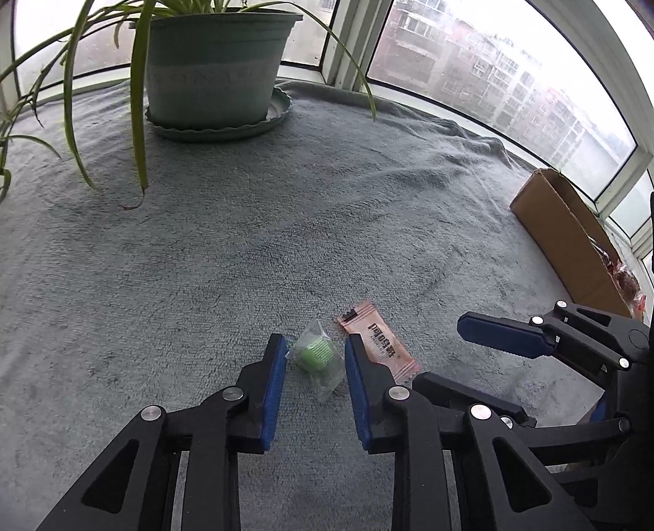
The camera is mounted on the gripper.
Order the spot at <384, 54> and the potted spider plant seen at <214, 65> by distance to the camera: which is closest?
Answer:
The potted spider plant seen at <214, 65>
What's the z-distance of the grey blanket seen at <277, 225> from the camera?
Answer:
0.165 metres
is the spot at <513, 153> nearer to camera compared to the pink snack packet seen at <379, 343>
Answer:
No
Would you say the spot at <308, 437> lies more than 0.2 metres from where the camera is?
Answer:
No
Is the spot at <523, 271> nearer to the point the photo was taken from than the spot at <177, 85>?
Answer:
No
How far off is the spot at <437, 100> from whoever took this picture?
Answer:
0.371 metres
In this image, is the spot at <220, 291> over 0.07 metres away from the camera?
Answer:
Yes
